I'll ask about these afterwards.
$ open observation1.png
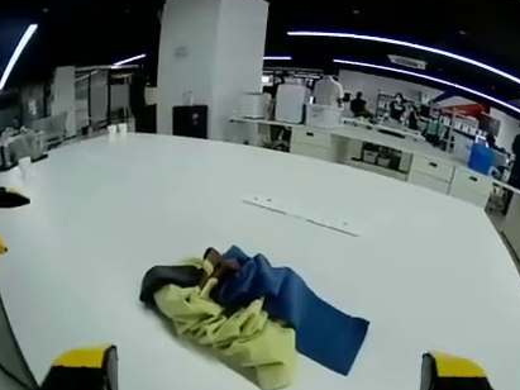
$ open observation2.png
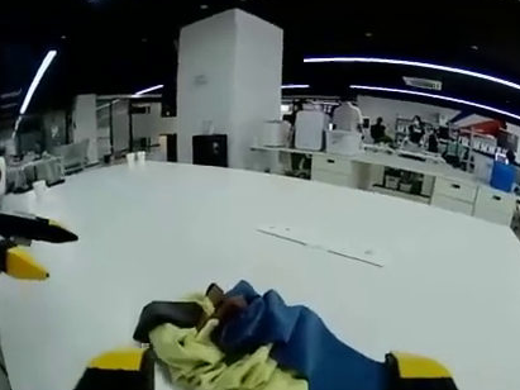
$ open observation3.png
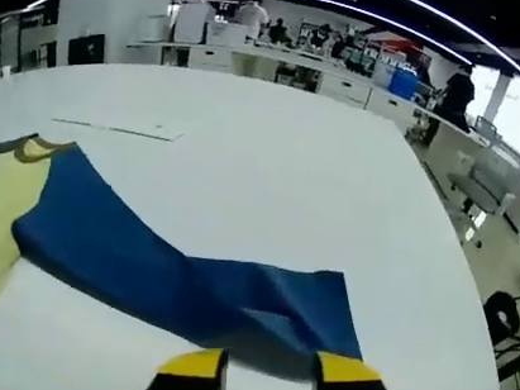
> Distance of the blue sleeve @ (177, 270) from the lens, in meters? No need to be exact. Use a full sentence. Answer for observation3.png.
Along the camera's viewing axis, the blue sleeve @ (177, 270) is 0.2 metres out.
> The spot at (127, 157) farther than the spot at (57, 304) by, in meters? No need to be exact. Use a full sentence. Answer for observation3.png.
Seen from the camera, the spot at (127, 157) lies further off than the spot at (57, 304) by about 0.2 metres.
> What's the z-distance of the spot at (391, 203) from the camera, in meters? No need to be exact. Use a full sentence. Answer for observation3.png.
The spot at (391, 203) appears at a camera distance of 0.3 metres.
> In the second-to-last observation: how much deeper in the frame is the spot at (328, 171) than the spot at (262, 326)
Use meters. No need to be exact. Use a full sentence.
From the viewpoint, the spot at (328, 171) is farther than the spot at (262, 326) by approximately 2.1 metres.
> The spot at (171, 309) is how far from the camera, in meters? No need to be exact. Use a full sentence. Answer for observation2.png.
The spot at (171, 309) lies at roughly 0.3 metres from the camera.
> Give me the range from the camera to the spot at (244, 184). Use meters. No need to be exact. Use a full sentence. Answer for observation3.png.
The distance from the camera to the spot at (244, 184) is 0.3 metres.
